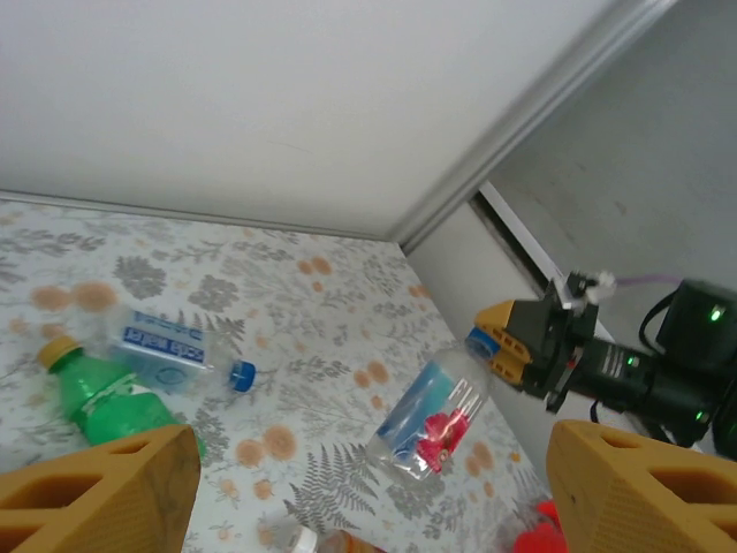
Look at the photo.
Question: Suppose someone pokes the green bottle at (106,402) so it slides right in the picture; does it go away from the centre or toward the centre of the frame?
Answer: Toward the centre.

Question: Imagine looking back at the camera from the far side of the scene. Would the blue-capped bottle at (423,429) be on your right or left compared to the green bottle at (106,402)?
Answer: Left.

